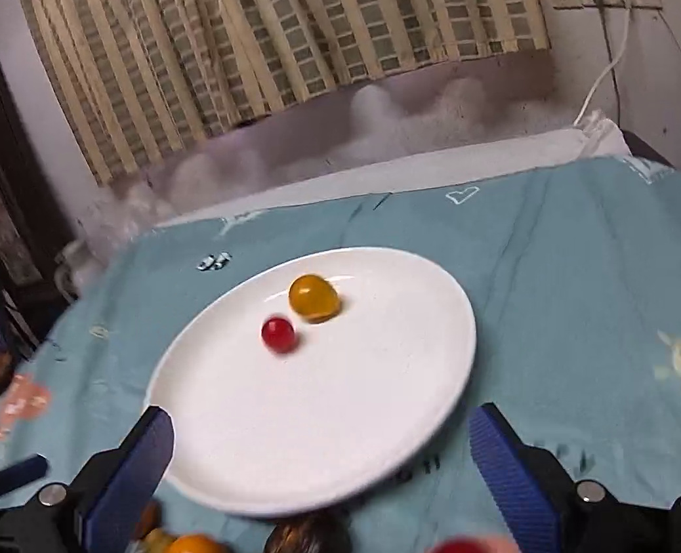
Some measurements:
How far does the surface at (213, 140) lie from the point of view of this shot in cm?
115.2 centimetres

Compare the surface at (424, 475) with the surface at (374, 365): which one is closer to the camera?
the surface at (424, 475)

Please report the distance between the lens and the surface at (577, 515). (Unit: cm)
6.0 centimetres

From where this photo was taken, how far away is the surface at (147, 89) in cm?
106.2 centimetres

please estimate depth for the surface at (619, 495)
(Unit: cm)
13.9 centimetres

If you measured straight from the surface at (213, 140) to the surface at (577, 515) with a ruler, what would you get in cm?
126.6 centimetres

Quick one: depth of the surface at (250, 451) in cm?
25.0 centimetres

